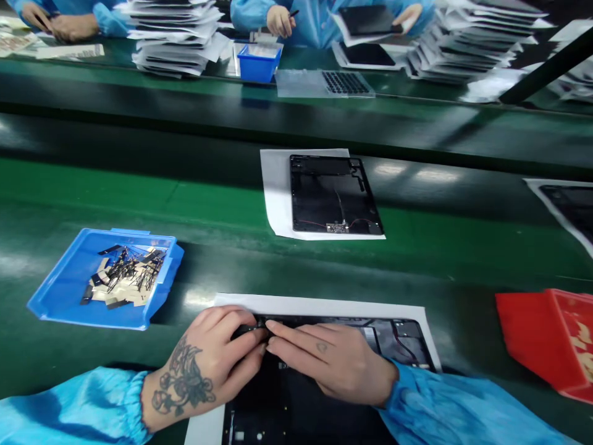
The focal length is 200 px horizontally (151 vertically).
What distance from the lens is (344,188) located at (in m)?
0.421

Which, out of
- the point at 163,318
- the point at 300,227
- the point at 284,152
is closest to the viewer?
the point at 163,318

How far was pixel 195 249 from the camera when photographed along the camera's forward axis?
0.921ft

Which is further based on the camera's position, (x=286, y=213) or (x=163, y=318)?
(x=286, y=213)

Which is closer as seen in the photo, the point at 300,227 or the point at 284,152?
the point at 300,227

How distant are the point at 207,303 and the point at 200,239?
0.121m

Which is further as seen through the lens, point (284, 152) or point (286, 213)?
point (284, 152)

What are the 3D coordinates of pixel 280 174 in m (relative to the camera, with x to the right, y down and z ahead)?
(-0.035, -0.133, 0.405)

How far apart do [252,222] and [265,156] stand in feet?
0.694

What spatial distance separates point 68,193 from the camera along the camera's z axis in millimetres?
277

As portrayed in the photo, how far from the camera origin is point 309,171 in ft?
1.404

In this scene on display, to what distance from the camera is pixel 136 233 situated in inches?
8.32

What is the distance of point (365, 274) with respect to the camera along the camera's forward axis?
1.074ft

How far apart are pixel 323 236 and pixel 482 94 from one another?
0.851m

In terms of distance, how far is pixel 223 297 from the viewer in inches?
9.91

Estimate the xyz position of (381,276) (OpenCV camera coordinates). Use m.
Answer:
(0.122, 0.106, 0.332)

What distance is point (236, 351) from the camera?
0.184 m

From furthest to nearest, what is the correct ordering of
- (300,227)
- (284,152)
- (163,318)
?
(284,152)
(300,227)
(163,318)

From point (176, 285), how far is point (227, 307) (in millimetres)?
96

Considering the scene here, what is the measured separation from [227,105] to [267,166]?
452 mm

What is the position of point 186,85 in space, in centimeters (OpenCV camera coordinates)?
(-34.0, -56.8, 54.4)

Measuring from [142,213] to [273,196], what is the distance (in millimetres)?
238

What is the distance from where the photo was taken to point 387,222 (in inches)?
15.55
